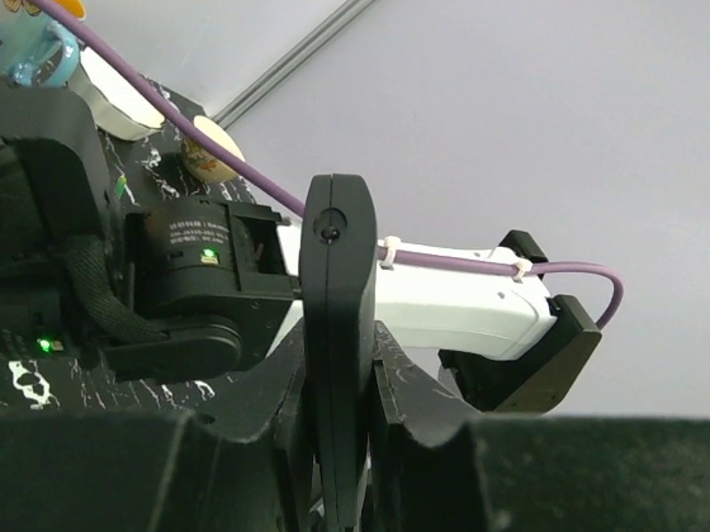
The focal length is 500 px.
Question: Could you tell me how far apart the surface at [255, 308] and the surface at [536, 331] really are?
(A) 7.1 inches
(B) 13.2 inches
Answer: A

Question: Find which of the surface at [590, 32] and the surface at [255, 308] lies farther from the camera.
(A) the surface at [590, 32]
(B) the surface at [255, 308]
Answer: A

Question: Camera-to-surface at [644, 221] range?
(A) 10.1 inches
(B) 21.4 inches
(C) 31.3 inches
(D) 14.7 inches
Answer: C

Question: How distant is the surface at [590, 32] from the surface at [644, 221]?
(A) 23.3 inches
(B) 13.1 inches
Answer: B

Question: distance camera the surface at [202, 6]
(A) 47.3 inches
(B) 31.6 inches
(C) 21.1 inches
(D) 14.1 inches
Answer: B

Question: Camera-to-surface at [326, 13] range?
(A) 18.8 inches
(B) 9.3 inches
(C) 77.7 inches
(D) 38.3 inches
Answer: D

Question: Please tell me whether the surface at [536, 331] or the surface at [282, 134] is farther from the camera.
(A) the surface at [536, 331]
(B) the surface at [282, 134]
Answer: B

